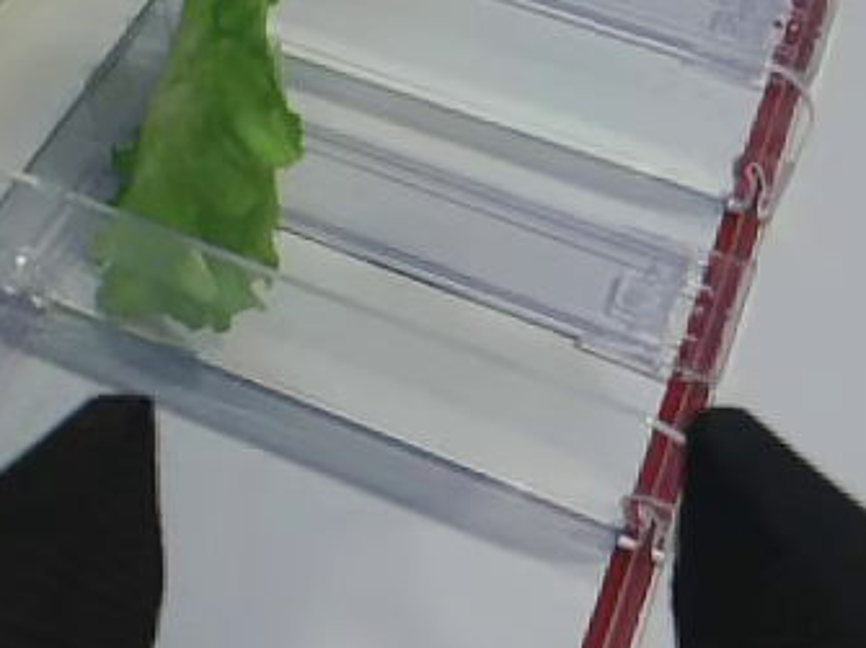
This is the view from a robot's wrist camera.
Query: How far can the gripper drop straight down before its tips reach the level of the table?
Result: The drop is 168 mm.
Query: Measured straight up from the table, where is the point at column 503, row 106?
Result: Its height is 0 mm.
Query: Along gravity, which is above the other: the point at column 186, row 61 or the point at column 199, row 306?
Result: The point at column 186, row 61 is higher.
